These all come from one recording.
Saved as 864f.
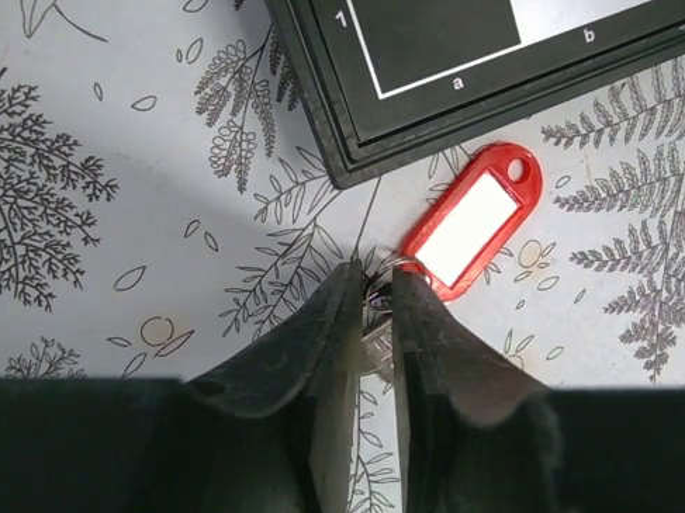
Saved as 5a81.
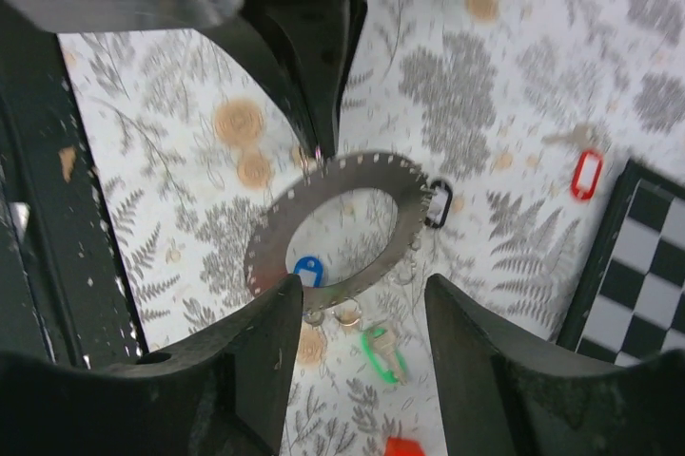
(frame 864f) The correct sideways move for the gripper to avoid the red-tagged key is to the left.
